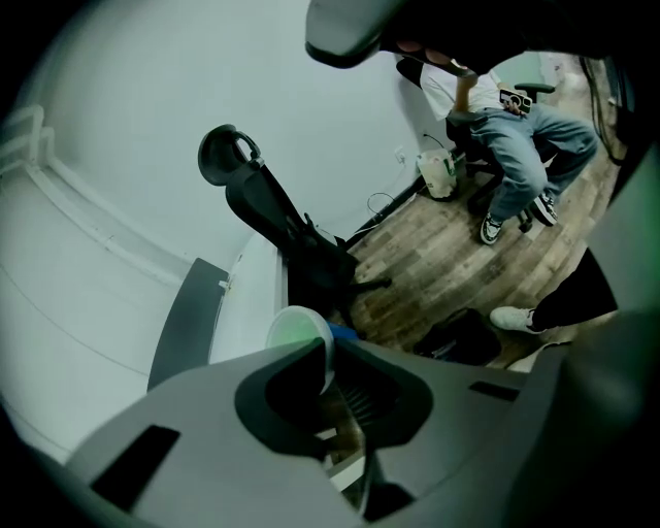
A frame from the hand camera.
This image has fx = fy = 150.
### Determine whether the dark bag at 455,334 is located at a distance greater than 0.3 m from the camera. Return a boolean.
true

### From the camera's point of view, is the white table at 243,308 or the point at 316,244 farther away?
The point at 316,244 is further away.

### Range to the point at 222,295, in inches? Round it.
Approximately 33 in.

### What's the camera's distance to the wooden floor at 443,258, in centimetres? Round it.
Its depth is about 85 cm.

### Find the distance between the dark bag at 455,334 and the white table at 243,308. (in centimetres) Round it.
79 cm or so.

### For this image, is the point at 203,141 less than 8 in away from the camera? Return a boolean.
false

